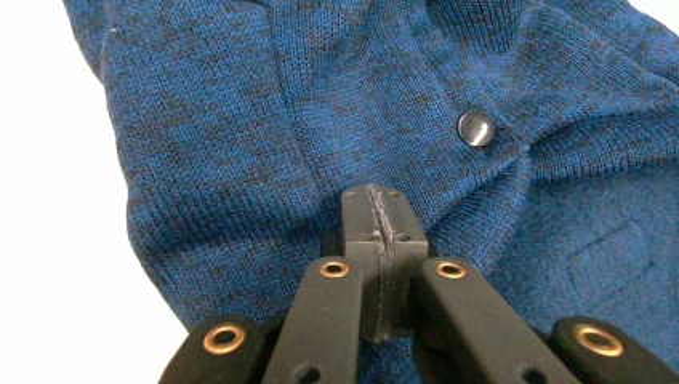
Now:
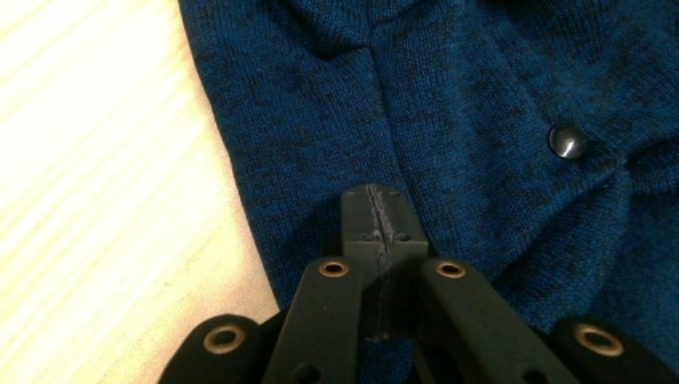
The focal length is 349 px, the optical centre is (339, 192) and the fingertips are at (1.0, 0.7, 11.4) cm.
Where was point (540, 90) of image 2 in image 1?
[449, 77]
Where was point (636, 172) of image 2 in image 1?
[539, 158]
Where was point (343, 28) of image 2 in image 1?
out of view
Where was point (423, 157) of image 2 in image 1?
[325, 140]
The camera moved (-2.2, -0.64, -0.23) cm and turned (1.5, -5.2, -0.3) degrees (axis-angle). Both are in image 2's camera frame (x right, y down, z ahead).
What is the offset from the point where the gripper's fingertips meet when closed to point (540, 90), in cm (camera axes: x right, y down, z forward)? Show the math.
Same point in image 1: (449, 77)
Lens distortion: small
With the camera's turn undone = (449, 77) rotated by (-1.5, 5.2, 0.3) degrees = (484, 84)
Parallax in x = 484 - 540 = -56 px
Pixels from centre = 484 - 339 = 145 px
Depth = (focal length · move right - pixels from centre · move ahead) / parallax = (349 · (-2.2) - 145 · (-0.23)) / (-56) = (-767.8 - (-33.35)) / (-56) = -734.45 / (-56) = 13.1 cm
Right of the camera = (x - centre x) · depth / focal length = (540 - 339) · 13.1 / 349 = 7.5 cm
Down from the camera = (y - centre y) · depth / focal length = (90 - 192) · 13.1 / 349 = -3.8 cm
Offset = (right, down, depth) - fingertips = (7.5, -3.8, 13.1) - (1.0, 0.7, 11.4) = (6.5, -4.5, 1.7) cm
Between the fingers? no
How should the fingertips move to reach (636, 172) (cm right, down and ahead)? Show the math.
Same point in image 1: (539, 158)
Lens distortion: small
With the camera's turn undone = (539, 158) rotated by (-1.5, 5.2, 0.3) degrees = (583, 167)
Parallax in x = 583 - 636 = -53 px
Pixels from centre = 583 - 339 = 244 px
Depth = (focal length · move right - pixels from centre · move ahead) / parallax = (349 · (-2.2) - 244 · (-0.23)) / (-53) = (-767.8 - (-56.12)) / (-53) = -711.68 / (-53) = 13.4 cm
Right of the camera = (x - centre x) · depth / focal length = (636 - 339) · 13.4 / 349 = 11.4 cm
Down from the camera = (y - centre y) · depth / focal length = (172 - 192) · 13.4 / 349 = -0.8 cm
Offset = (right, down, depth) - fingertips = (11.4, -0.8, 13.4) - (1.0, 0.7, 11.4) = (10.4, -1.5, 2.0) cm
Between the fingers? no
